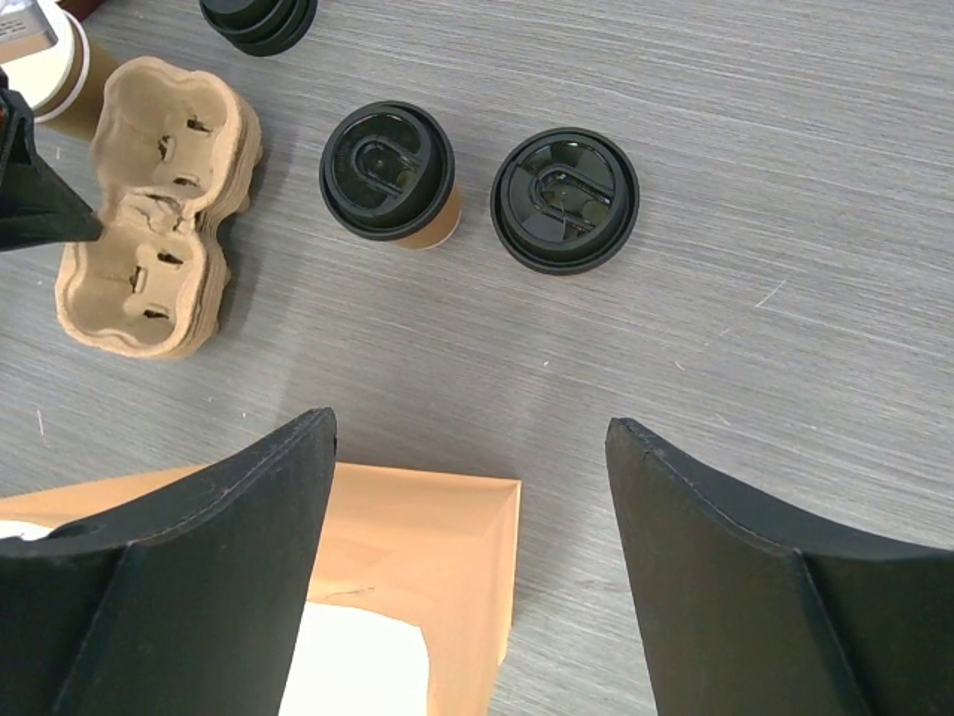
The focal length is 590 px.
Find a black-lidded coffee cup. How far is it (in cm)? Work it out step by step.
Location: (389, 190)
Opposite edges: (391, 102), (391, 242)
Apparent size = 242 - 102 = 140 px
Physical size ≈ 8.8 cm
Distance = focal length · physical size / apparent size = 590 · 8.8 / 140 = 37.1 cm
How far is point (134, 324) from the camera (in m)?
0.45
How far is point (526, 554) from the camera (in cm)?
43.2
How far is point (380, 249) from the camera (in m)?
0.47
